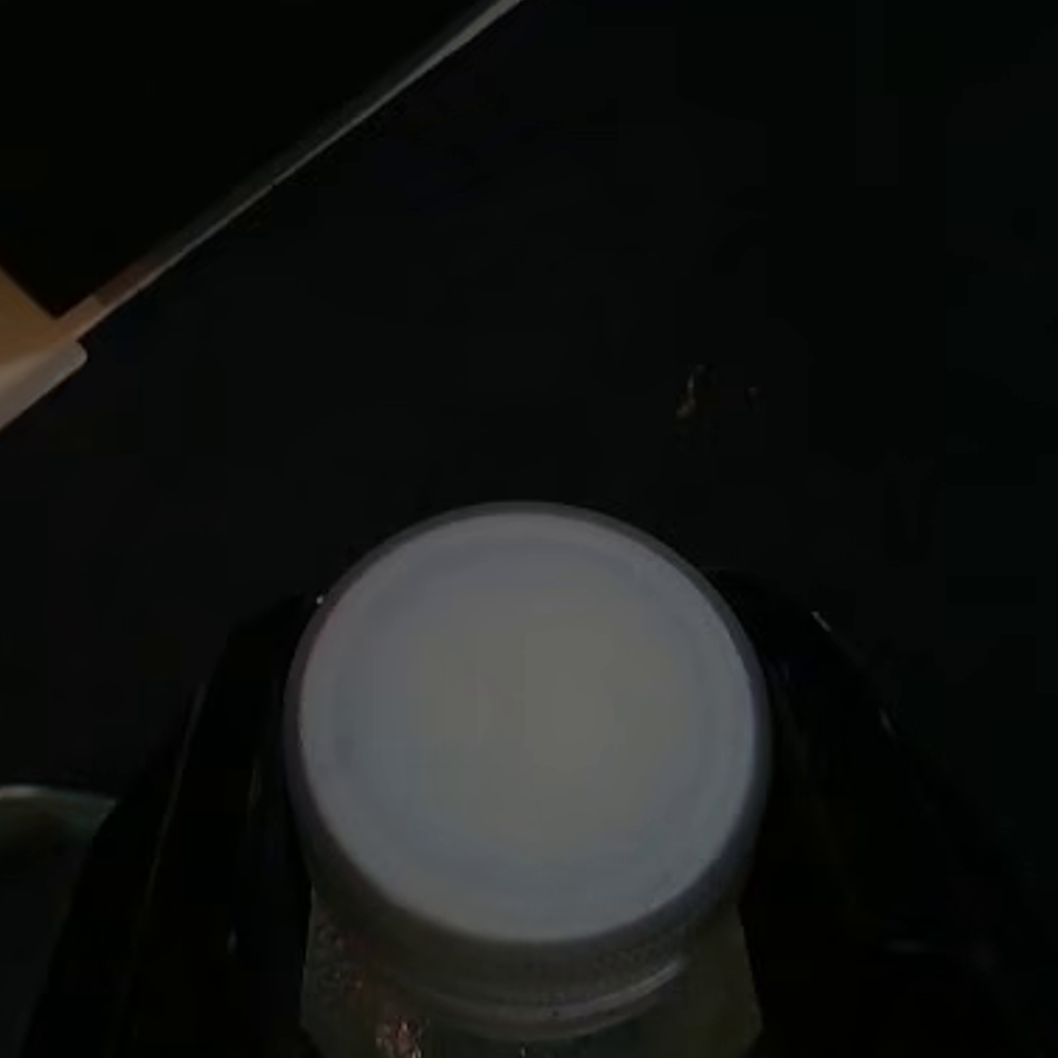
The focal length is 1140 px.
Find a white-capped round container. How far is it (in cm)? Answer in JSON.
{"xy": [529, 719], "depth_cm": 7.6}
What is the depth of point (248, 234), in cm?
67.9
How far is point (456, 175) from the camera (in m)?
0.687
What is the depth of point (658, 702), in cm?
7.7
